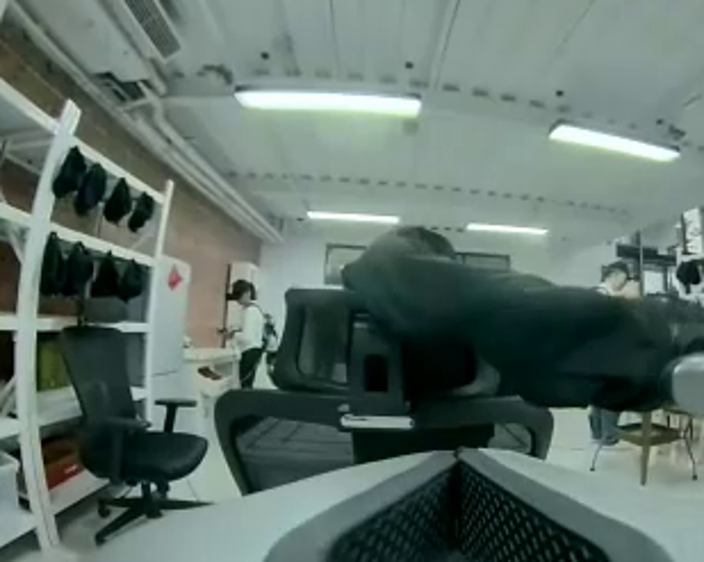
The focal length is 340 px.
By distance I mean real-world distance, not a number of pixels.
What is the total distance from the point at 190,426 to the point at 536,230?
4766 millimetres

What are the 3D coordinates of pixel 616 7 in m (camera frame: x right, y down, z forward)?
(1.400, -1.635, 1.270)

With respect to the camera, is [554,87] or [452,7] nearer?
[452,7]

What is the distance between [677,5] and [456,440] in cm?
251.9

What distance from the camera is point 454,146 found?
3.306 metres

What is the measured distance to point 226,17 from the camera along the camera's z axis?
1.973 metres

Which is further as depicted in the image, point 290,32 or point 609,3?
point 290,32

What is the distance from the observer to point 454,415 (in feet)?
1.456

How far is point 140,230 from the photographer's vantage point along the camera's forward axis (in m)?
2.397

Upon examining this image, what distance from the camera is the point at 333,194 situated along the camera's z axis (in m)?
4.700

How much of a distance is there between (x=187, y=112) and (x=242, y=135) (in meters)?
0.611

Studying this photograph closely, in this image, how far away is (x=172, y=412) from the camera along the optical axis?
6.282 ft

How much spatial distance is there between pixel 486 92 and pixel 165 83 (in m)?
2.623

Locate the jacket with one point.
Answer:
(529, 340)

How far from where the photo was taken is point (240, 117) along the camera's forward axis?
10.579 ft

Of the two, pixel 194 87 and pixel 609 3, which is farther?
pixel 194 87

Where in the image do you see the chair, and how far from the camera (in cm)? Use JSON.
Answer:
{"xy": [393, 424], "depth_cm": 42.7}

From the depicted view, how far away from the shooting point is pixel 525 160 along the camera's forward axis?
10.808ft

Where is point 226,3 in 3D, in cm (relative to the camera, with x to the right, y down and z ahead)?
(-88.6, -169.2, 185.7)
